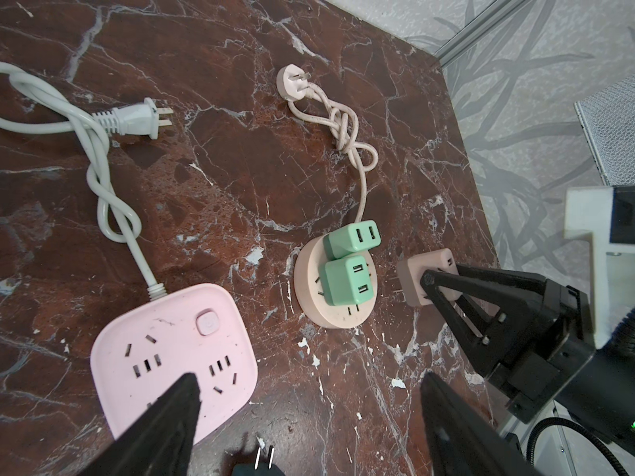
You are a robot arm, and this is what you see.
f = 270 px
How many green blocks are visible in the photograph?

Two

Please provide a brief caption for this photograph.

Robot gripper and power strips on a marbled tabletop

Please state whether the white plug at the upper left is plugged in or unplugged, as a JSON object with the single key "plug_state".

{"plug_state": "unplugged"}

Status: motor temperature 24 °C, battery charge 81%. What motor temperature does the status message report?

24 °C

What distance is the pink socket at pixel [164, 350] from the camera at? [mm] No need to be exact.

187

